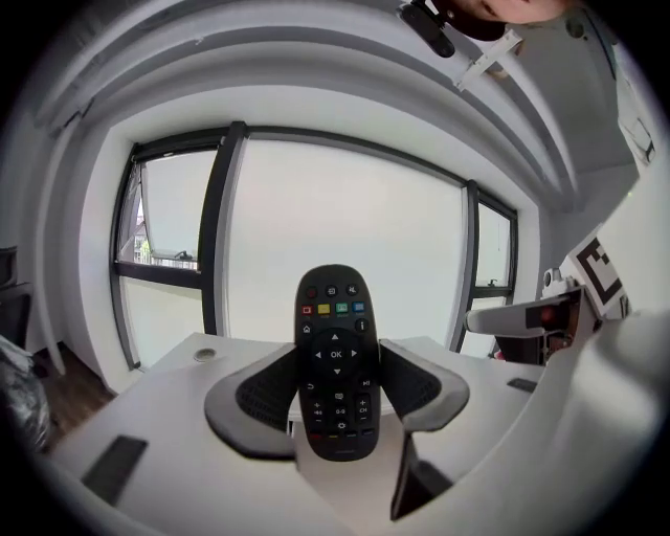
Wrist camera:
Please compute the straight-line distance between the spot at x=205, y=257 and the spot at x=290, y=173. Answer in centimetres.
61.7

Please compute the straight-line distance between the spot at x=300, y=174 and the spot at x=476, y=277. Answer in centimetres.
150.6

Please compute the straight-line distance between the spot at x=227, y=213 and the spot at x=270, y=253. Answer in centimetres.
31.7

depth from camera for the spot at x=290, y=173
Answer in centimetres.
77.9

Please identify which of the spot at x=476, y=277 and the spot at x=205, y=257 is nearest the camera.
spot at x=205, y=257

How far away does the spot at x=270, y=253 sit from the point where this was shot, in centimetres?
78.7

Depth estimate for the spot at x=300, y=174, please. Answer in centimetres.
79.1

